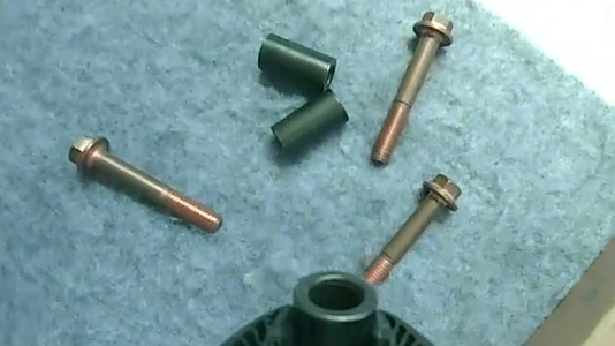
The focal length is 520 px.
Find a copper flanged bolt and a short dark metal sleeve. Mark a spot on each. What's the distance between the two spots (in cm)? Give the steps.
Copper flanged bolt: pixel (93, 159), depth ≈ 24.3 cm
Short dark metal sleeve: pixel (290, 64), depth ≈ 24.5 cm
Difference across the image ≈ 10.2 cm
Depth difference = 24.5 - 24.3 = 0.2 cm
Straight-line distance = sqrt(difference across the image^2 + depth difference^2) = sqrt(10.2^2 + 0.2^2) = 10.2 cm
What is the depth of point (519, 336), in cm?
25.2
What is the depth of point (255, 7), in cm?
26.3
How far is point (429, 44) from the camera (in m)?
0.25
